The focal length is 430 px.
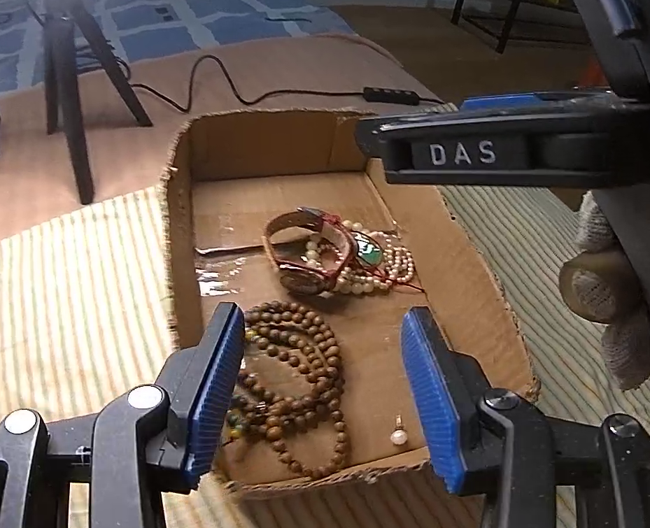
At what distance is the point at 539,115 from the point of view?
0.310 ft

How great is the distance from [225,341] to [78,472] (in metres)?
0.05

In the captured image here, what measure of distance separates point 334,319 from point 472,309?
8.8 cm

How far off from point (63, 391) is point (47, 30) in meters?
0.28

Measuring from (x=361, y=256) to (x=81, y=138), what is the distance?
0.25 m

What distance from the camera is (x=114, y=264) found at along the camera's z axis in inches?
11.22

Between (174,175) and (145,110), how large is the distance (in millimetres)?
209

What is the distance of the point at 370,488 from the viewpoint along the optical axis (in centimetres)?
21.7

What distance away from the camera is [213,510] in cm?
19.7

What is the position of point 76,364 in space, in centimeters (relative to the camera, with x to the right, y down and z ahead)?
(-15.4, 6.8, 23.3)

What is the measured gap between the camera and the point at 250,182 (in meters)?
0.35

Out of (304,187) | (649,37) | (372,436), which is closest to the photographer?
(649,37)

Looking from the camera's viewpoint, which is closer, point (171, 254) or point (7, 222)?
point (171, 254)

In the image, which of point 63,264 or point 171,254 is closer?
point 171,254

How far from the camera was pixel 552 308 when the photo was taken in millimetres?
315

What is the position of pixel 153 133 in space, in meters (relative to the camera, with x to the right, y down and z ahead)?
(-0.173, -0.128, 0.395)

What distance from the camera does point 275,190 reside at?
1.133 ft

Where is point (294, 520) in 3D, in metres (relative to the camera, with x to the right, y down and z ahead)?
(-0.015, 0.138, 0.200)

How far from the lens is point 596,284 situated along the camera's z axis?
130 mm

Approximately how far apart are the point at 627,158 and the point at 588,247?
0.195 feet

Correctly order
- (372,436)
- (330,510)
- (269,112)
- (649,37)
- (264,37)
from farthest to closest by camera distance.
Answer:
1. (264,37)
2. (269,112)
3. (372,436)
4. (330,510)
5. (649,37)

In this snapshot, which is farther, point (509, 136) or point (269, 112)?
point (269, 112)

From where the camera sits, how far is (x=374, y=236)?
31.7 cm
